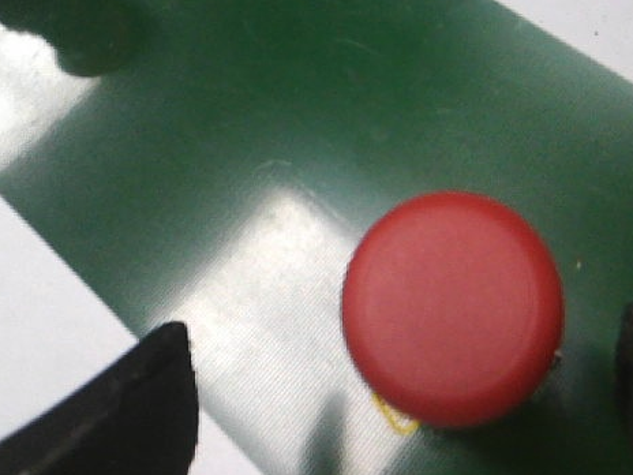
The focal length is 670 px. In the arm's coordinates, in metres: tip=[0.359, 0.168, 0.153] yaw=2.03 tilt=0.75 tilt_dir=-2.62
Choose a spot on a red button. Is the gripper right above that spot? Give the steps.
Red button: at (452, 298)
Going straight down, the gripper lands at: (415, 365)
Gap right in the image ≈ 0.007 m
Gap up in the image ≈ 0.005 m
Image right, in the arm's axes = (cos(yaw), sin(yaw)) = (cos(2.03), sin(2.03)) = (-0.443, 0.896)
Image up, in the arm's axes = (-sin(yaw), cos(yaw)) = (-0.896, -0.443)
Move = gap right × image right + gap up × image up = 0.007 × (-0.443, 0.896) + 0.005 × (-0.896, -0.443) = (-0.008, 0.004) m
Goal = tip + move = (0.359, 0.168) + (-0.008, 0.004) = (0.351, 0.172) m
Distance to move = √((-0.008)² + 0.004²) = 0.009 m
Lined up (within 0.02 m)? 0.009 < 0.02, so yes
